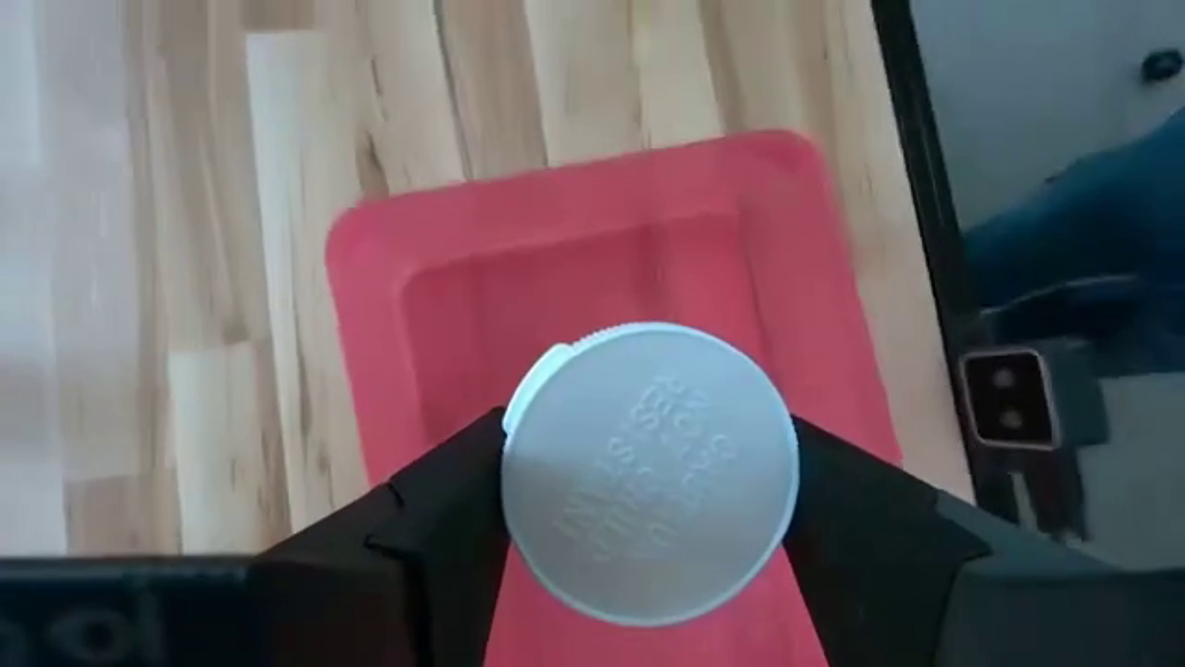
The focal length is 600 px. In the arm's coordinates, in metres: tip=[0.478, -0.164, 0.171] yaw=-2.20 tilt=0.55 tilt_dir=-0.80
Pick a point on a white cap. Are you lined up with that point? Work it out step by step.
White cap: pixel (652, 456)
Where the gripper would land: (652, 443)
Error right in the picture ≈ -0.005 m
Error up in the picture ≈ -0.002 m
Picture right, in the arm's axes = (cos(yaw), sin(yaw)) = (cos(-2.20), sin(-2.20)) = (-0.589, -0.808)
Picture up, in the arm's axes = (-sin(yaw), cos(yaw)) = (0.808, -0.589)
Move = error right × picture right + error up × picture up = -0.005 × (-0.589, -0.808) + (-0.002) × (0.808, -0.589) = (0.001, 0.005) m
New position = tip + move = (0.478, -0.164) + (0.001, 0.005) = (0.479, -0.159) m
Length of the move = √(0.001² + 0.005²) = 0.005 m
Lined up (within 0.02 m)? 0.005 < 0.02, so yes
